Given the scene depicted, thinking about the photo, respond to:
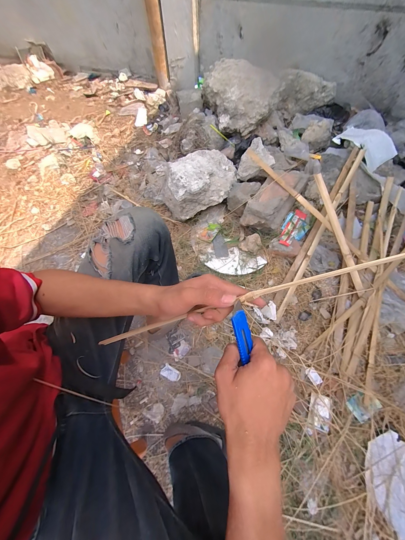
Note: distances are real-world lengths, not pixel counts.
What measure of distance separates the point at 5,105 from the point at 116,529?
1903mm

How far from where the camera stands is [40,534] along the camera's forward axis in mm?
346

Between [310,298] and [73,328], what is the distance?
797 mm

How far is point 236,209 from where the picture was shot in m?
0.908

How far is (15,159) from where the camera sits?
1.067m

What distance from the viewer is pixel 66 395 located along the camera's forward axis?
412 millimetres

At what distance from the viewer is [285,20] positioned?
0.943m

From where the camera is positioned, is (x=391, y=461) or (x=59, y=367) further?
(x=391, y=461)

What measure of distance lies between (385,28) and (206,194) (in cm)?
107.3

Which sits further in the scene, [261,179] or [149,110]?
[149,110]

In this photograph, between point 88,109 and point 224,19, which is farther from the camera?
point 88,109

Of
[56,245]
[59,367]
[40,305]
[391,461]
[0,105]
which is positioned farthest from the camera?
[0,105]

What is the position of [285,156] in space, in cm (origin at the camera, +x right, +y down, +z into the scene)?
(41.8, -57.7, 101.3)

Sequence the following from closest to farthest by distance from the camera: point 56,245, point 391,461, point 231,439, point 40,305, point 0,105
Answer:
point 231,439, point 40,305, point 391,461, point 56,245, point 0,105

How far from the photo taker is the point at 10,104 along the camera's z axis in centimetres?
117.6

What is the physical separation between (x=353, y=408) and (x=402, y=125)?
1.390 m

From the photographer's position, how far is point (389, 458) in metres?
0.611

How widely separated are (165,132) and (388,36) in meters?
1.108

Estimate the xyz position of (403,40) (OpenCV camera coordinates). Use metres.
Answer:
(0.888, -1.017, 0.863)

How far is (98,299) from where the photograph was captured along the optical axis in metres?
0.330

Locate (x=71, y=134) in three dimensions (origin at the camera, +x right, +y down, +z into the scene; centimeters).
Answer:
(-73.1, -76.5, 112.7)

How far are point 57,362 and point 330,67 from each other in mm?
1677

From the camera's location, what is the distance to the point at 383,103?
42.36 inches
